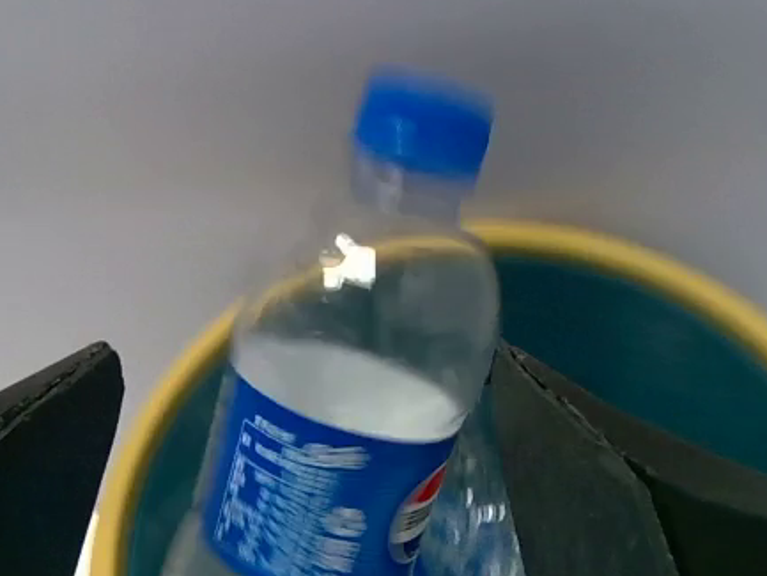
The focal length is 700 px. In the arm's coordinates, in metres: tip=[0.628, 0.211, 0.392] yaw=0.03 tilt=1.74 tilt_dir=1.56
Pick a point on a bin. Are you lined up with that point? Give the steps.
Bin: pixel (642, 328)
Where the gripper would land, going straight down: (332, 444)
Gap right in the picture ≈ 0.108 m
Gap up in the picture ≈ 0.092 m
Picture right, in the arm's axes = (cos(yaw), sin(yaw)) = (cos(0.03), sin(0.03)) = (1.000, 0.030)
Picture up, in the arm's axes = (-sin(yaw), cos(yaw)) = (-0.030, 1.000)
Move = gap right · picture right + gap up · picture up = 0.108 · (1.000, 0.030) + 0.092 · (-0.030, 1.000) = (0.105, 0.095) m
Target = tip + move = (0.628, 0.211) + (0.105, 0.095) = (0.733, 0.306) m
Length of the move = √(0.105² + 0.095²) = 0.142 m
Lined up (within 0.02 m)? 0.142 ≥ 0.02, so no
